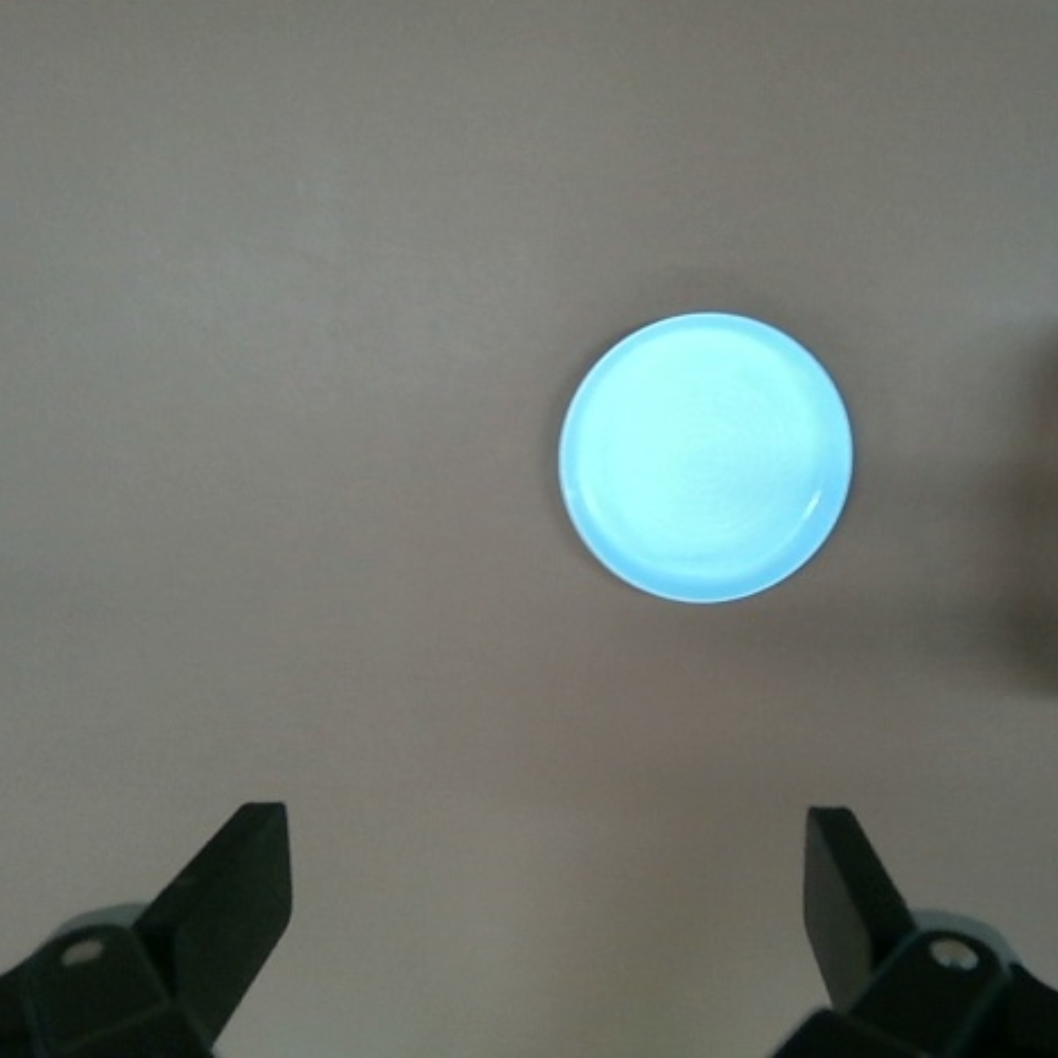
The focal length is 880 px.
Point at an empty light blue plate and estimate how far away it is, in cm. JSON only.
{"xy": [708, 457], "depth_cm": 57.7}
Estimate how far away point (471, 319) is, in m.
0.569
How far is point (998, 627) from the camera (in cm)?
59.5
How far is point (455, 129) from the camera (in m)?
0.550
